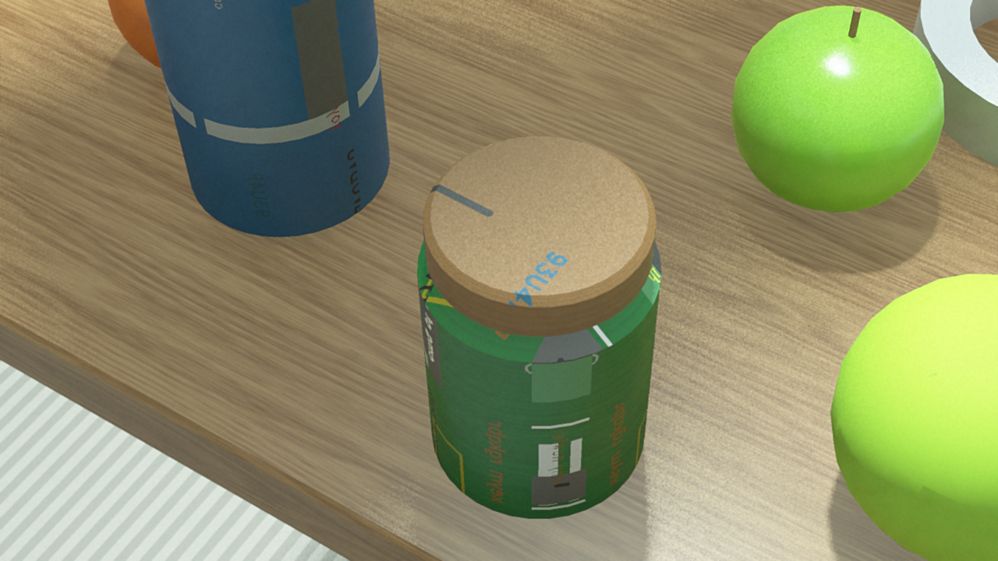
distance from camera to pixel (556, 481)? Roughly is fine.
Roughly 39 centimetres from the viewpoint.

How far is it from pixel (86, 238) over to the jar near (539, 323)? Roughly is fine.
Best guess: 21 centimetres.

How far is pixel (350, 12) from me, looking through this camera? Roughly is fine.
About 43 centimetres.

Measured from the camera, is the jar near (539, 323) farther than pixel (86, 238)? True or false?
false

Estimate the distance between the camera and pixel (854, 445). Roughly is fine.
Maybe 38 centimetres.

Please give distance of pixel (350, 12) from pixel (151, 520). Roughly is fine.
approx 107 centimetres

